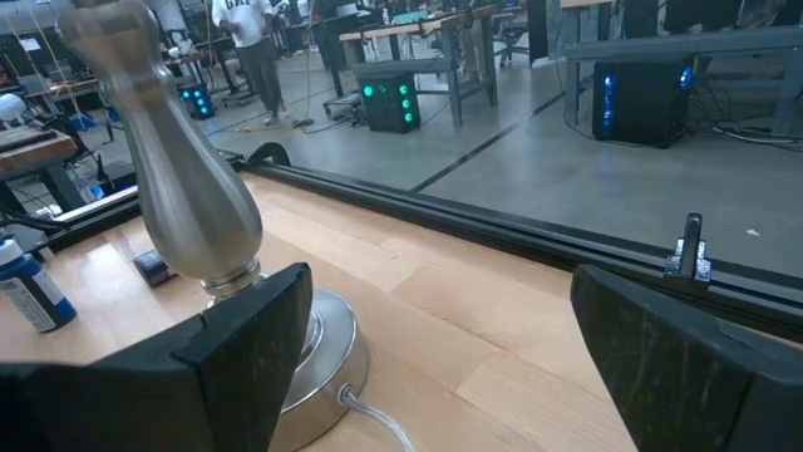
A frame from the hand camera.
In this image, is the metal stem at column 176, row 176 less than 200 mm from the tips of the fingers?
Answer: yes
